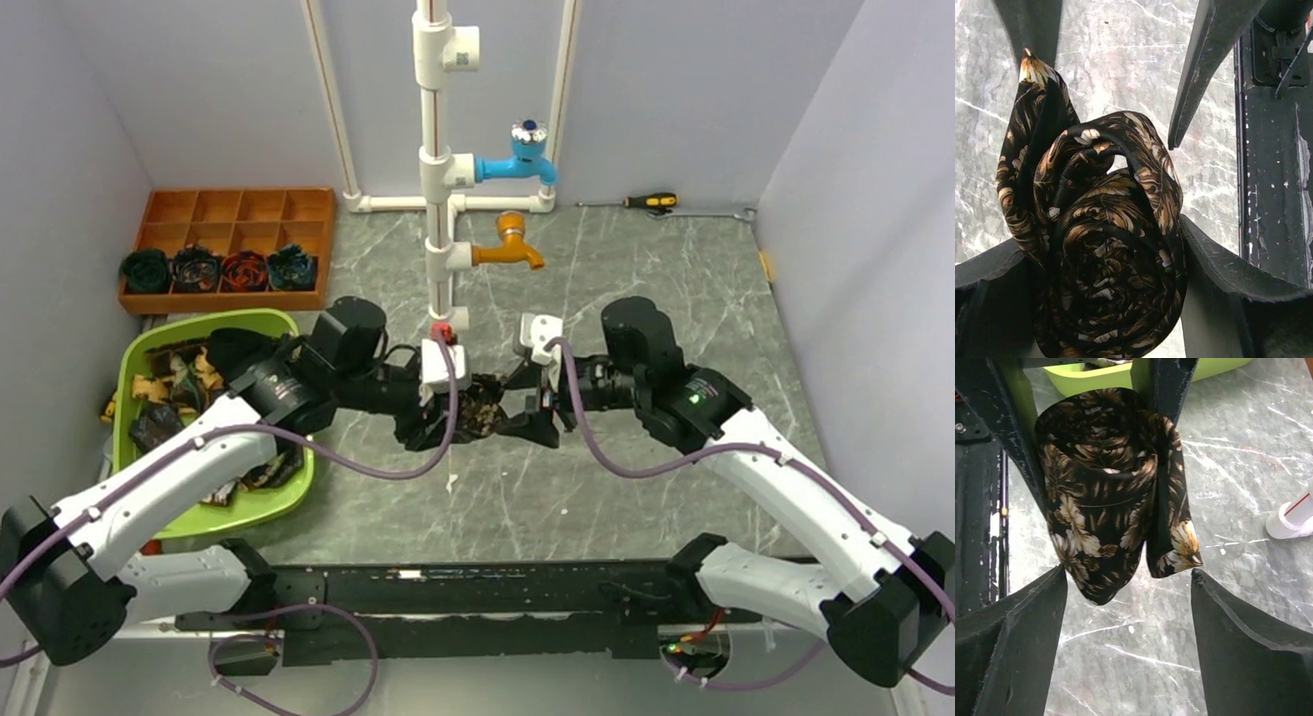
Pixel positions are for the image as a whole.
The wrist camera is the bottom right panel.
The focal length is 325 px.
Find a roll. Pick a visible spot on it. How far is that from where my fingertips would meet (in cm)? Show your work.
Where the fingertips would meet: at (1127, 576), depth ≈ 14.9 cm
Roll: at (1105, 507), depth ≈ 11.2 cm
Ahead = object depth − fingertip depth = 11.2 − 14.9 = -3.7 cm
Right of the fingertips ≈ -0.6 cm
Down from the fingertips ≈ -2.8 cm
Straight-line distance = √(ahead² + right² + down²) = √((-3.7)² + (-0.6)² + (-2.8)²) = 4.7 cm
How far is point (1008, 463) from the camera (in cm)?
41.8
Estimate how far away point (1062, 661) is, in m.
0.348
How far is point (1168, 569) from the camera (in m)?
0.118
